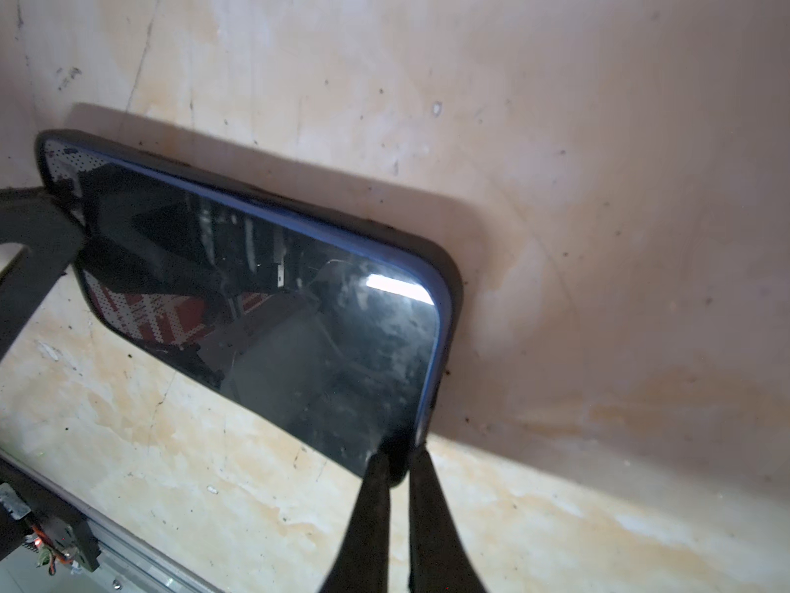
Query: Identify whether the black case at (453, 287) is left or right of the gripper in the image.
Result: right
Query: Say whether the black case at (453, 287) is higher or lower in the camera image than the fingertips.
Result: higher
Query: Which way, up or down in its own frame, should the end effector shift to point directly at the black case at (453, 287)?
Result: up
